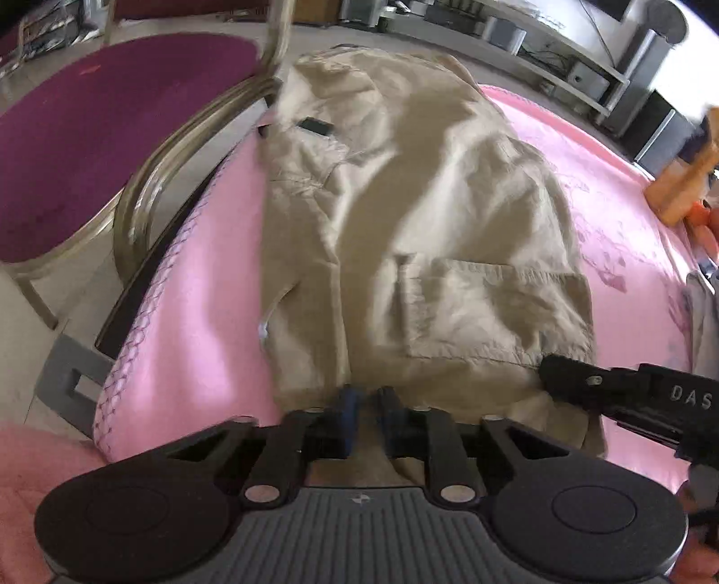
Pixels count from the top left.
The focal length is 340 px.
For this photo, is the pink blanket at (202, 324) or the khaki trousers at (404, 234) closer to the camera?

That would be the pink blanket.

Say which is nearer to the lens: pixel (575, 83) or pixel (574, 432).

Closer: pixel (574, 432)

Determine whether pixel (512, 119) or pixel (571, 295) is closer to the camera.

Pixel (571, 295) is nearer.

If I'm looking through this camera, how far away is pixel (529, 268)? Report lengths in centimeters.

19.9 centimetres from the camera.

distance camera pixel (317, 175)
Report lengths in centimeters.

Roughly 20.6 centimetres.

